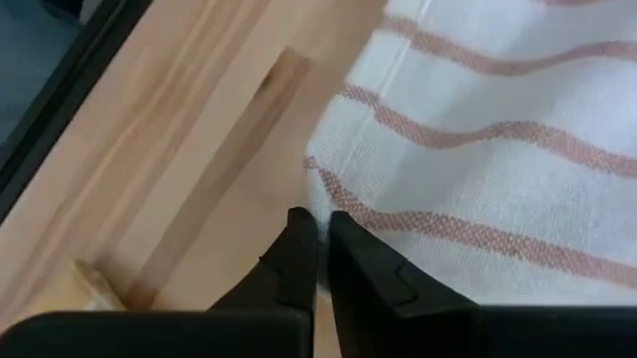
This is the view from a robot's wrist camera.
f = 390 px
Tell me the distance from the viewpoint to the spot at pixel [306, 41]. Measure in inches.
6.0 in

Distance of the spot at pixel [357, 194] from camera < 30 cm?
Yes

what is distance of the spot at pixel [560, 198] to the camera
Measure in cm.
12.9 cm

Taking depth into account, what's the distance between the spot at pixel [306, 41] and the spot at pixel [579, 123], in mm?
99 mm

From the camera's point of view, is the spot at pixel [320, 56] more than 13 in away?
No

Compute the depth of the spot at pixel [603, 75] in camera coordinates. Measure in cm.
13.1 cm

